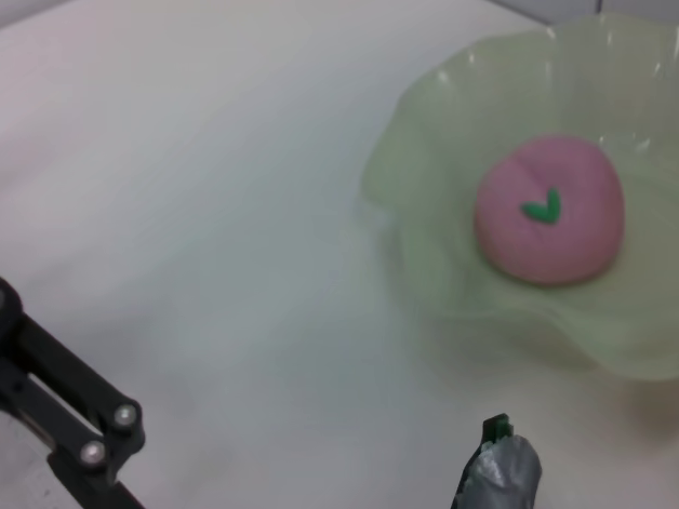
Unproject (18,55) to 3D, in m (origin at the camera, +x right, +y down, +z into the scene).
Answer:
(-0.266, -0.165, 0.551)

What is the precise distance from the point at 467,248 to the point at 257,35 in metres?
0.293

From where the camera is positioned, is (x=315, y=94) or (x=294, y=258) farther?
(x=315, y=94)

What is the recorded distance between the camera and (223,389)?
0.943 ft

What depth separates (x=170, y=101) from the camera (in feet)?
1.524

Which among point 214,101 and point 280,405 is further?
point 214,101

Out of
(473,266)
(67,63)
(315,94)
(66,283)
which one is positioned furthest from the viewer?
(67,63)

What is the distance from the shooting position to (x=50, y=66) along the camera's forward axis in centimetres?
52.8

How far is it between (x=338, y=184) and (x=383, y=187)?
0.293 feet

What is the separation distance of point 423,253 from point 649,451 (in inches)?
4.38

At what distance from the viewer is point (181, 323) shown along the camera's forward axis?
1.044ft

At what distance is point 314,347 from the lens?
29.6cm

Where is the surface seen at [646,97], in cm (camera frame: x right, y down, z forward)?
(15.7, -8.1, 33.8)

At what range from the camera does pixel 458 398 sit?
267 mm

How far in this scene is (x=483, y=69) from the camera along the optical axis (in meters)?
0.344

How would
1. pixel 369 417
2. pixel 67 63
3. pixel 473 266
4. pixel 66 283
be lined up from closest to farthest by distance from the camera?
pixel 369 417 < pixel 473 266 < pixel 66 283 < pixel 67 63

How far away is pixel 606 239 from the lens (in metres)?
0.278

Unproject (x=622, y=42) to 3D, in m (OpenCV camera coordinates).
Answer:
(0.147, -0.110, 0.342)

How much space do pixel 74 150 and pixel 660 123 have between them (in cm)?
35.4

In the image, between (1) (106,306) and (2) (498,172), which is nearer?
(2) (498,172)

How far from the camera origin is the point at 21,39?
573 millimetres

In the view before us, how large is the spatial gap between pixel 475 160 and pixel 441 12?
0.686 feet

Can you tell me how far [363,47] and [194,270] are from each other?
229 mm
